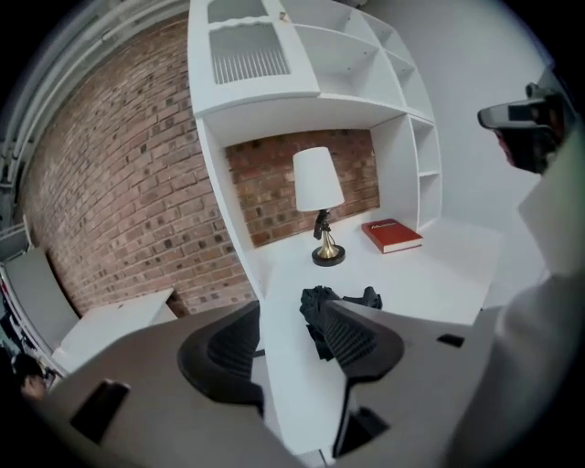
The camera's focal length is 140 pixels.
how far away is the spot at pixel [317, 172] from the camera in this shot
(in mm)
370 mm

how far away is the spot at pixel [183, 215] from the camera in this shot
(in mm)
537 mm

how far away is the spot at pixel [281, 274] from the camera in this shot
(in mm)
498 mm

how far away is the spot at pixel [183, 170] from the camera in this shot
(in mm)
484 mm

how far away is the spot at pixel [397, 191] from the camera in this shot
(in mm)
550 mm

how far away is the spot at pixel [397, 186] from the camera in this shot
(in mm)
543 mm

